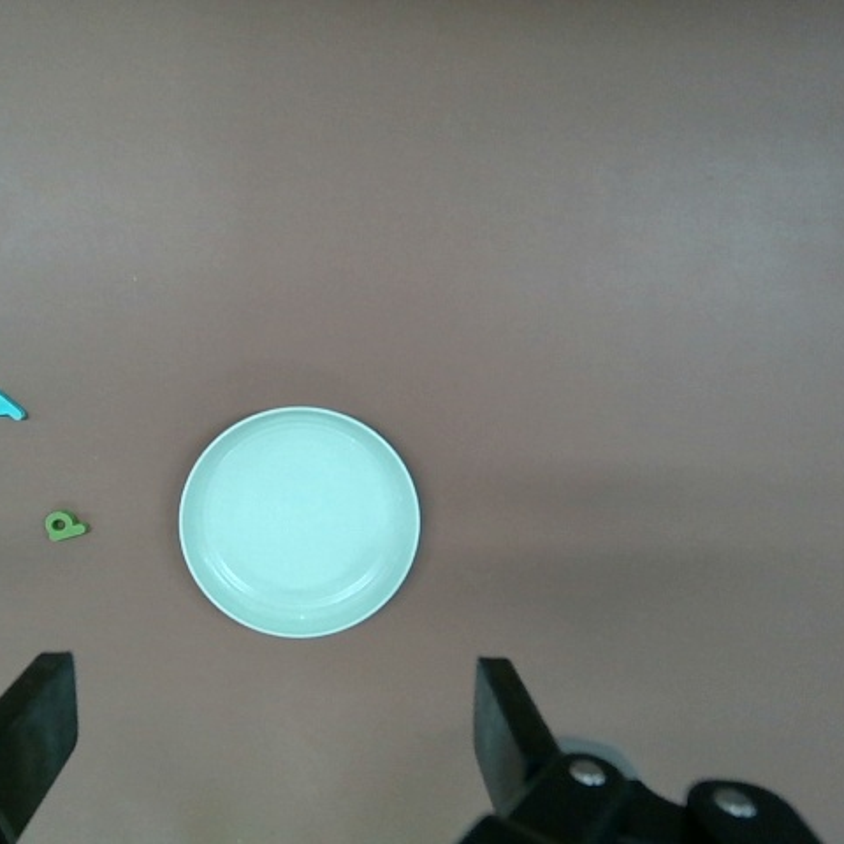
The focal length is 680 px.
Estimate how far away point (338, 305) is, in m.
0.558
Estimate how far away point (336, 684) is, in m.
0.612
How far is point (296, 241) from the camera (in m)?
0.549
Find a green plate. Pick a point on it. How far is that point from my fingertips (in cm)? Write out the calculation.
Where the fingertips would meet: pixel (281, 672), depth ≈ 16.4 cm
Green plate: pixel (299, 523), depth ≈ 58.3 cm
Ahead = object depth - fingertip depth = 58.3 - 16.4 = 41.9 cm
Right of the fingertips ≈ -1.2 cm
Down from the fingertips ≈ 2.4 cm
Distance = √(ahead² + right² + down²) = √(41.9² + (-1.2)² + 2.4²) = 42.0 cm
